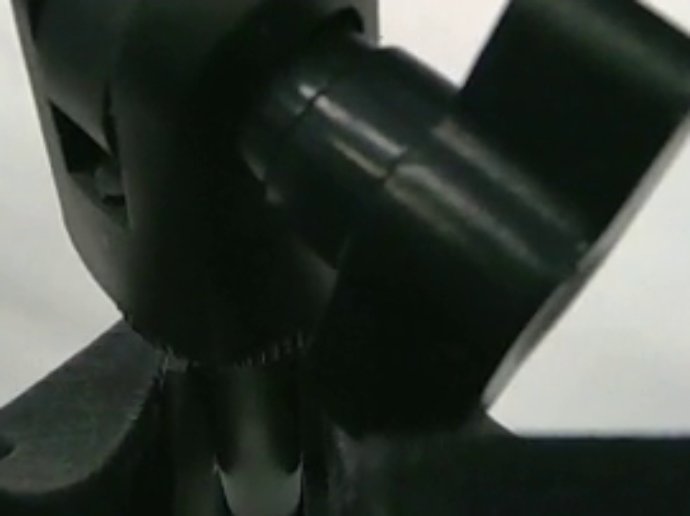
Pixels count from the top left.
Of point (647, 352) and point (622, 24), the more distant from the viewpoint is point (647, 352).
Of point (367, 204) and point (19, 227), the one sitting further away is point (19, 227).
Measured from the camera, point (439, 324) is seventy-two millimetres away.
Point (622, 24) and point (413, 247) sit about twenty-one millimetres from each other.
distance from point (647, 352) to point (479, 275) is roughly two hundred eighty-two millimetres
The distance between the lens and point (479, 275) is sixty-nine millimetres.
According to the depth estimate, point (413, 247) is seventy millimetres from the camera.
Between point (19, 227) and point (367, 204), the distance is two hundred ninety-seven millimetres.
